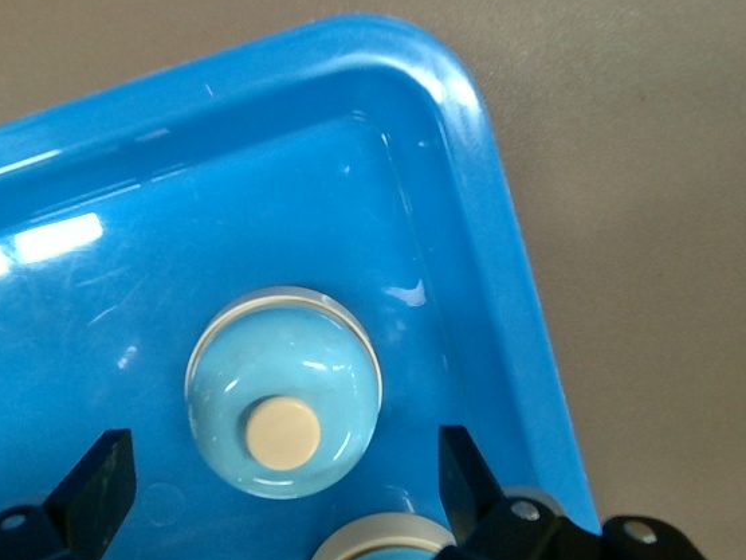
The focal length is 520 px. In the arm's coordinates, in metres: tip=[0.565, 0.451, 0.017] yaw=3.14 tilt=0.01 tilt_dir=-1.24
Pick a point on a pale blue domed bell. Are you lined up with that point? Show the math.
Pale blue domed bell: at (282, 410)
Going straight down, the gripper lands at: (285, 437)
Error right in the image ≈ 0.001 m
Error up in the image ≈ 0.019 m
Image right, in the arm's axes = (cos(yaw), sin(yaw)) = (cos(3.14), sin(3.14)) = (-1.000, 0.002)
Image up, in the arm's axes = (-sin(yaw), cos(yaw)) = (-0.002, -1.000)
Move = error right × image right + error up × image up = 0.001 × (-1.000, 0.002) + 0.019 × (-0.002, -1.000) = (-0.001, -0.019) m
New position = tip + move = (0.565, 0.451) + (-0.001, -0.019) = (0.564, 0.432) m
Length of the move = √((-0.001)² + (-0.019)²) = 0.019 m
Lined up (within 0.02 m)? 0.019 < 0.02, so yes
